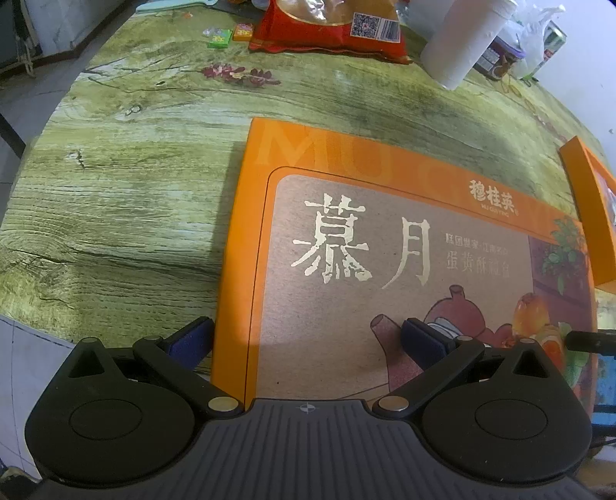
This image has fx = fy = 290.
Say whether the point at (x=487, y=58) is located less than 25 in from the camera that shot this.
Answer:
yes
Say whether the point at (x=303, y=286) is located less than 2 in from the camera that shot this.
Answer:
no
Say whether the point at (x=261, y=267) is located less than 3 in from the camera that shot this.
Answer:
no
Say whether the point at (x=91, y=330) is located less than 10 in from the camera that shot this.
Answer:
yes
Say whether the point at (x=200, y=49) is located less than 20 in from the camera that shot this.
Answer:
yes
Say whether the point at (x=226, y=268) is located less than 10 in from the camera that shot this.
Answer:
yes
